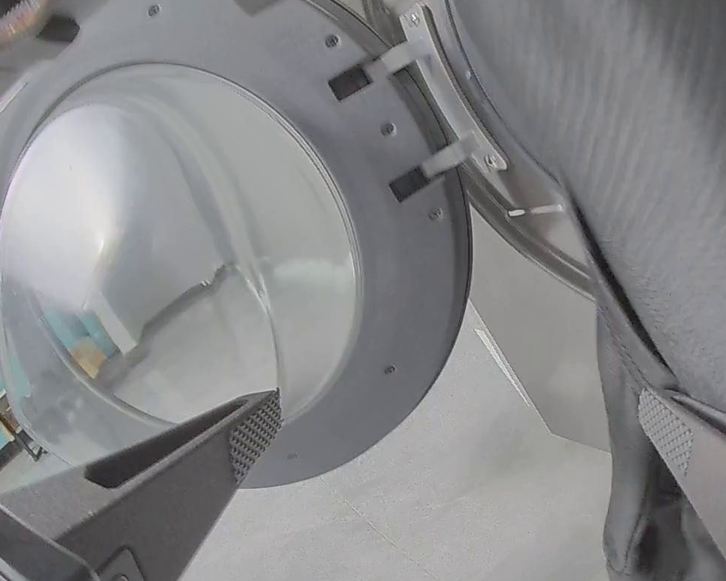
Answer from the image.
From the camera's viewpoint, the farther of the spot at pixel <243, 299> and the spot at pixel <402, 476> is the spot at pixel <402, 476>.
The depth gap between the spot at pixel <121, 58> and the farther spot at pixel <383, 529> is 331 millimeters.
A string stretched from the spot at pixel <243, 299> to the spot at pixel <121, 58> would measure 194 millimeters.
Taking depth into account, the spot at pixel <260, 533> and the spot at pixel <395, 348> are 605 millimeters apart.
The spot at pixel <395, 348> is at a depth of 299 millimeters.
